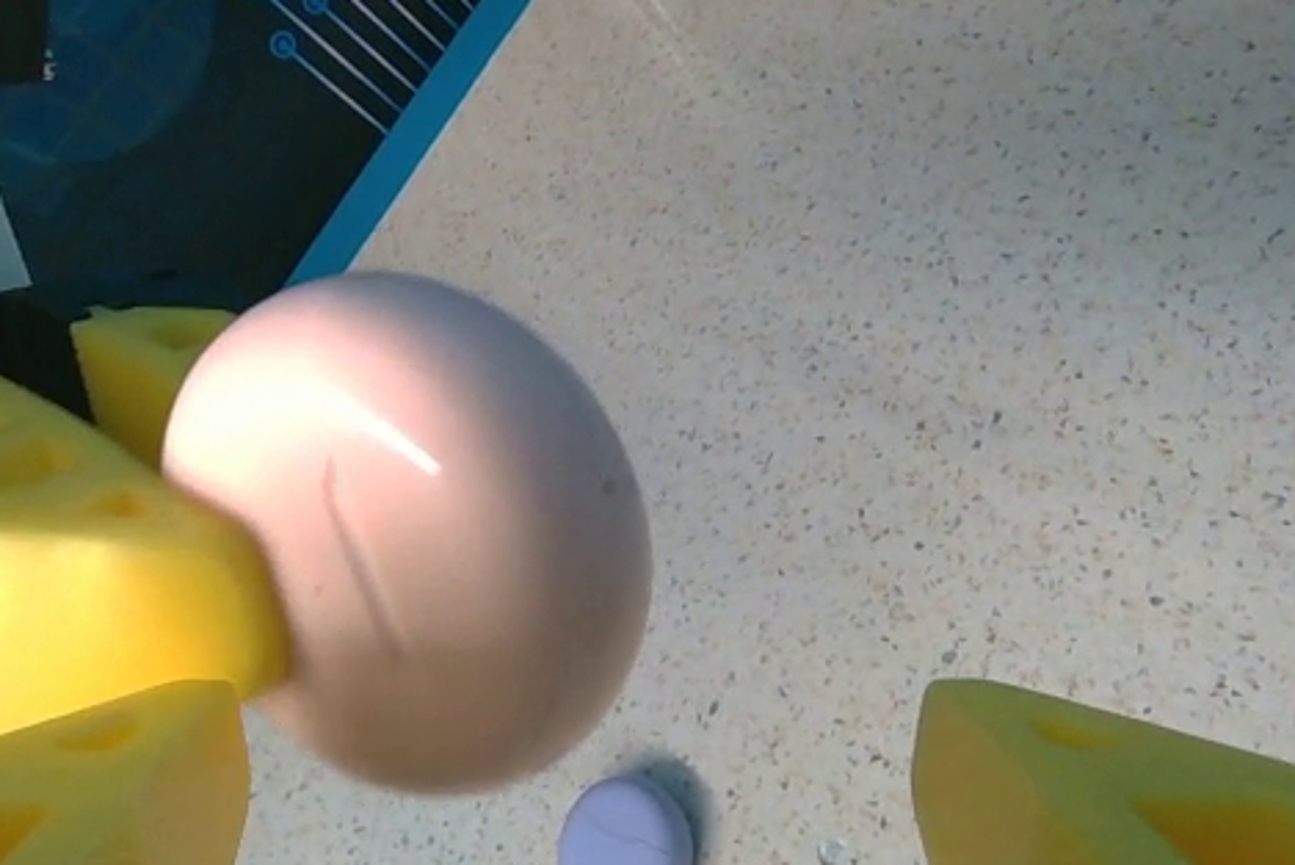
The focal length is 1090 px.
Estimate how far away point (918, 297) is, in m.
0.416
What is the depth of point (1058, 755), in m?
0.074
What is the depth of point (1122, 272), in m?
0.370
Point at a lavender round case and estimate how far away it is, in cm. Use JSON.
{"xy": [628, 855], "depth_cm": 35.6}
